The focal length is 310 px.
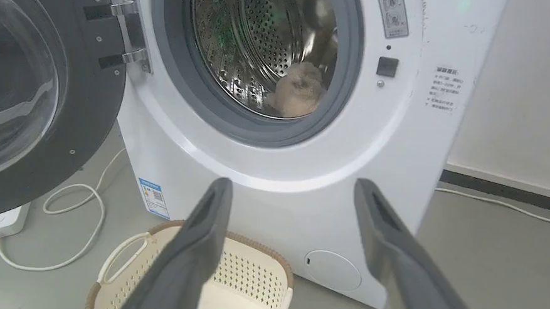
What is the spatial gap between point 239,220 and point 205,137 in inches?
7.14

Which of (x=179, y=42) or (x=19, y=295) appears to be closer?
(x=179, y=42)

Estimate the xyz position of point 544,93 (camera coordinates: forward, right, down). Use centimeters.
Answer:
(73.1, 67.0, -15.3)

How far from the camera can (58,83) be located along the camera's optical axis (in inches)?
17.25

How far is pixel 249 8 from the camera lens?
2.688 feet

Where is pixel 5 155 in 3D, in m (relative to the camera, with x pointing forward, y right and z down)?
(0.401, -0.353, 0.002)

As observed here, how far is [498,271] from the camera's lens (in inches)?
26.83

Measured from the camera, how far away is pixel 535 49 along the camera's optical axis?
70.1 centimetres

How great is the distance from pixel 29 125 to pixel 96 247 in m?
0.433

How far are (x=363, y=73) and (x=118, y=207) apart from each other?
2.517 feet

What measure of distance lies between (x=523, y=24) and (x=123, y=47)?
856 mm

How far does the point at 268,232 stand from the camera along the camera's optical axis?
0.609 metres

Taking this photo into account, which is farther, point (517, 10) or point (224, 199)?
point (517, 10)

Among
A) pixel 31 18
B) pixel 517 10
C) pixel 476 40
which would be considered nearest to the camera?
pixel 476 40

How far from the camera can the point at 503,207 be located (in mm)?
865

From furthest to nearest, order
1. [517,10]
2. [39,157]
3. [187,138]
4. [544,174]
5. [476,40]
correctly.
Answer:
1. [544,174]
2. [517,10]
3. [187,138]
4. [39,157]
5. [476,40]

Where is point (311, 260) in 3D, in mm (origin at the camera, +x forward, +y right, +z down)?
(591, 71, 209)

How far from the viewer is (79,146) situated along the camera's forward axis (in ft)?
1.721

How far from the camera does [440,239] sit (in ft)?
2.511

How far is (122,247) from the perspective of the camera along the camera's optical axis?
52.9cm

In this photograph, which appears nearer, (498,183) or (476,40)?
(476,40)

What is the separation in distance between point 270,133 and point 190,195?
26.7 cm

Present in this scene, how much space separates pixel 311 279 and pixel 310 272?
0.021 metres
